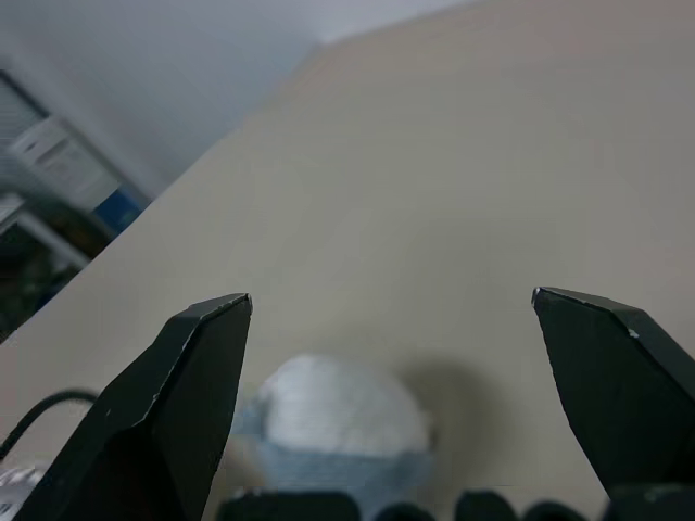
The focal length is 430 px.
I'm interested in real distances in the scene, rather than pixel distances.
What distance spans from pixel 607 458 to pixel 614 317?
2.6cm

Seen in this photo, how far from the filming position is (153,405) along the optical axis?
0.060m

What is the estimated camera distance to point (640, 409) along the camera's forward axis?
68 mm

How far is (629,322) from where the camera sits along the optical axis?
7.3cm

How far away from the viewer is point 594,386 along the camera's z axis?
0.260ft

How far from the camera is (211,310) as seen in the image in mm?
83

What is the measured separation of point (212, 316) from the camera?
0.081 m

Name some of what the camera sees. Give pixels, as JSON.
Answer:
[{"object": "ball", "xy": [337, 418]}]

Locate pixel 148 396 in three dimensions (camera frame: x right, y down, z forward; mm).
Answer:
(-28, 20, 61)

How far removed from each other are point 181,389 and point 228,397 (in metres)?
0.022

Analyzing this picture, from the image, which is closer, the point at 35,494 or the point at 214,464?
the point at 35,494

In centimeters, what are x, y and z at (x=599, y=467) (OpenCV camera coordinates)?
(4.8, 3.8, 7.8)

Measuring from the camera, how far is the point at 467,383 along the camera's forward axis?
19.1cm

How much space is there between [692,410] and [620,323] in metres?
0.017

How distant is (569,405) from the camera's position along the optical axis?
0.287 ft
